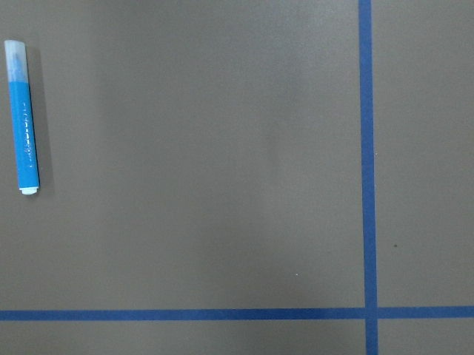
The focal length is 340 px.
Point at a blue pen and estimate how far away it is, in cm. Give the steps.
Pixel: (22, 119)
Endpoints: (14, 40), (30, 194)
Size in the image = √((30 − 14)² + (194 − 40)²) = 155 px
Actual size ≈ 13.5 cm
Distance = focal length × actual size ÷ size in the image = 340 × 13.5 ÷ 155 = 29.6 cm
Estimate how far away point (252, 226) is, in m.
0.295
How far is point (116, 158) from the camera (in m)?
0.303
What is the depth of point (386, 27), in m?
0.277
